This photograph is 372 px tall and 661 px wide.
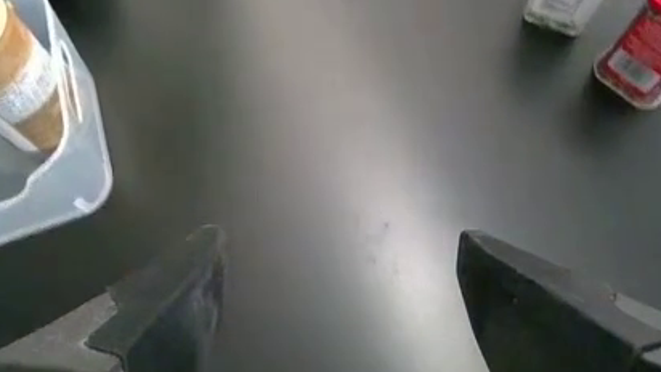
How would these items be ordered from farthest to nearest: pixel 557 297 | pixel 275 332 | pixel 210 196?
pixel 210 196 → pixel 275 332 → pixel 557 297

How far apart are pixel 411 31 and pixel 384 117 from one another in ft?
0.25

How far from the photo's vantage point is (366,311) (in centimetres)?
32.1

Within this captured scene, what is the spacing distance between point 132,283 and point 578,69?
14.76 inches

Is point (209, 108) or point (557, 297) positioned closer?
point (557, 297)

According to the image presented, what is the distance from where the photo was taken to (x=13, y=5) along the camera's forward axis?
32.2cm

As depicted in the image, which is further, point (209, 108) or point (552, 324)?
point (209, 108)

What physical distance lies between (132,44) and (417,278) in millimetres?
278

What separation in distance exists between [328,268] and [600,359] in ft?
0.87

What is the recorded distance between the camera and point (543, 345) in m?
0.08

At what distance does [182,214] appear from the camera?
346 millimetres

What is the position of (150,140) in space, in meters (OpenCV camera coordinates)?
(-0.131, -0.033, 0.366)

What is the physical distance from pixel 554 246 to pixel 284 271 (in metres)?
0.17

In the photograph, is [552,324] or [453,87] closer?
[552,324]

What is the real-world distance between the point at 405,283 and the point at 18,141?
0.866 ft

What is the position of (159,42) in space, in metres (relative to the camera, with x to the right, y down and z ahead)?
(-0.135, -0.113, 0.395)

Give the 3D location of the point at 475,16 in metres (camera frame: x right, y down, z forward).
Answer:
(0.109, -0.128, 0.395)

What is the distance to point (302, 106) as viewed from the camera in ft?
1.22

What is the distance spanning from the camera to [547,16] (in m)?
0.38

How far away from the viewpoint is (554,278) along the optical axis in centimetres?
8.4

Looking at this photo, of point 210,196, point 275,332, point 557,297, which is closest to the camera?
point 557,297

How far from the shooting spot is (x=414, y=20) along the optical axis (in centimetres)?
39.5

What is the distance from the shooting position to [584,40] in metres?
0.38
